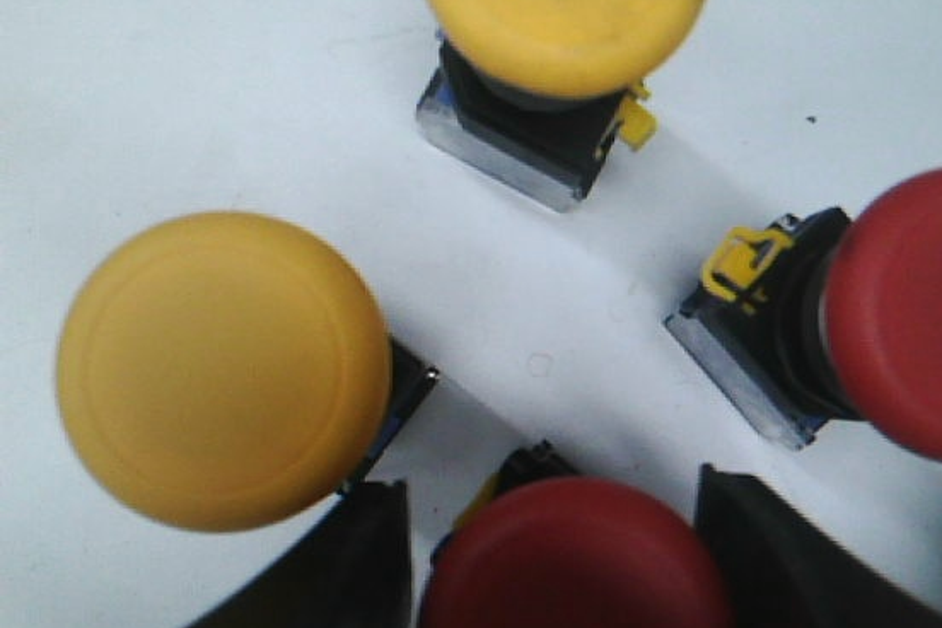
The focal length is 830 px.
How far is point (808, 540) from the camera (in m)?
0.10
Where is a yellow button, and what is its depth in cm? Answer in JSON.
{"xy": [220, 369], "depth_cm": 9.9}
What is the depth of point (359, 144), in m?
0.18
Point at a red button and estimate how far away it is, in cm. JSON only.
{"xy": [575, 625], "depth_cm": 9.8}
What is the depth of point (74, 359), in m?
0.10
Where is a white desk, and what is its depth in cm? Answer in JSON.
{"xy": [207, 104], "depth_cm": 17.6}
